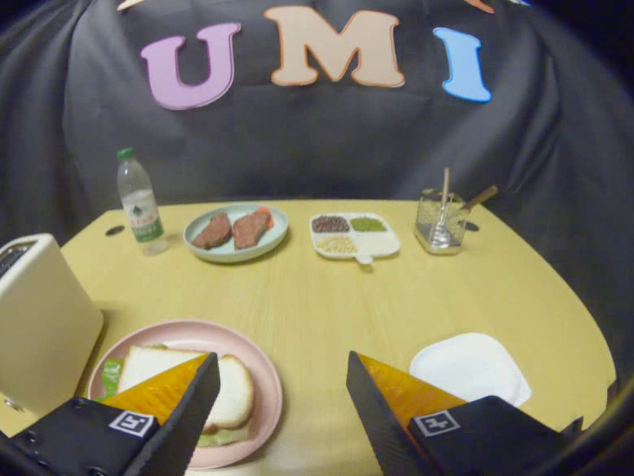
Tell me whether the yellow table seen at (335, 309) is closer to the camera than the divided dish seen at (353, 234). Yes.
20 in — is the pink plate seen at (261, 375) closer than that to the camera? Yes.
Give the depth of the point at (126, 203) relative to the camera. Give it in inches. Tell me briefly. Seen from the camera, the point at (126, 203) lies at a depth of 15 in.
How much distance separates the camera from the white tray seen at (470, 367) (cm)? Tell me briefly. In camera coordinates, the white tray seen at (470, 367) has a depth of 24 cm.
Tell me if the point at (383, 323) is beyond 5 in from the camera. Yes.
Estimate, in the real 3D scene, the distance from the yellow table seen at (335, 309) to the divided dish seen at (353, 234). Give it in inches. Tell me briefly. The yellow table seen at (335, 309) and the divided dish seen at (353, 234) are 8 in apart.
